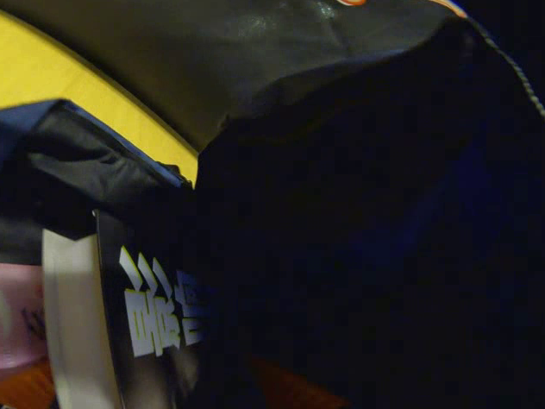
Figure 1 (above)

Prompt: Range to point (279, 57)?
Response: approx. 34.0 cm

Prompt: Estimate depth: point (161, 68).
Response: approx. 33.1 cm

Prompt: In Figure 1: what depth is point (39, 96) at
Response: approx. 19.3 cm

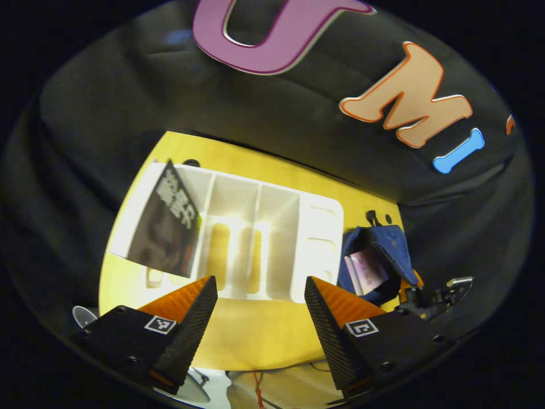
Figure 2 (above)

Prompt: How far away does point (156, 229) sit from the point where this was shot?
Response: approx. 20.8 cm

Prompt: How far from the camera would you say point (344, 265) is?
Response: approx. 50.5 cm

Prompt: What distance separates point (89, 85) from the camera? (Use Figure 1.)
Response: approx. 27.7 cm

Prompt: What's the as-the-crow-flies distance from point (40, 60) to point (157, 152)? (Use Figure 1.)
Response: approx. 23.8 cm

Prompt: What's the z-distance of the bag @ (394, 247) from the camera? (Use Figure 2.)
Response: approx. 44.2 cm

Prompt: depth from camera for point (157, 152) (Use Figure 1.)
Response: approx. 39.3 cm

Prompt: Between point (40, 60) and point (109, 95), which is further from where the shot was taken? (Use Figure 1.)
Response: point (109, 95)

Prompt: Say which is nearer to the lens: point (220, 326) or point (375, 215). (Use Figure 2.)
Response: point (220, 326)

